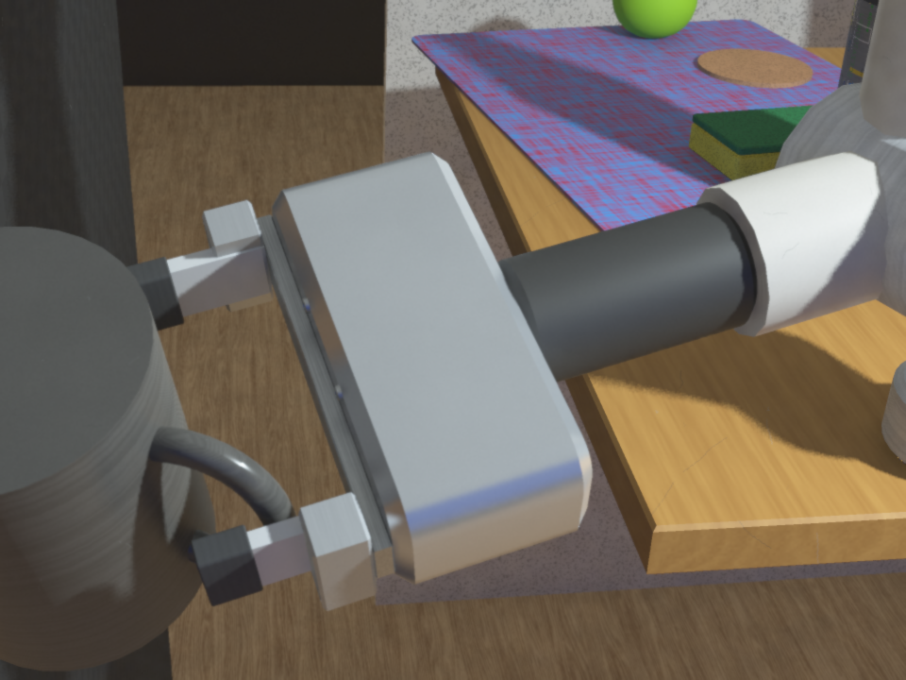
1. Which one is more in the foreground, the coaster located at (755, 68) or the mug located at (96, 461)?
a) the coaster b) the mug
b
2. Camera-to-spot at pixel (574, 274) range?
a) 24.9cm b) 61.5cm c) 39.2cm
c
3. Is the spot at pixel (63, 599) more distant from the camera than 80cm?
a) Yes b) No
b
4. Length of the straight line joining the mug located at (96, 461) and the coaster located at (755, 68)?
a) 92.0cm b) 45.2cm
a
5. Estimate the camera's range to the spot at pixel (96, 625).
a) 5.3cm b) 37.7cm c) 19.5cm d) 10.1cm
b
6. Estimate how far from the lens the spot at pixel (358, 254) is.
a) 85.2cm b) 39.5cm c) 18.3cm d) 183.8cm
b
